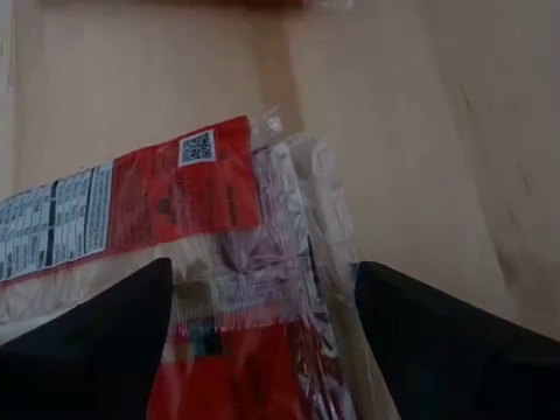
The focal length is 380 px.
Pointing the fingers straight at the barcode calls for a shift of two centimetres to the left and four centimetres up.
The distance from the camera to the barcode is eleven centimetres.
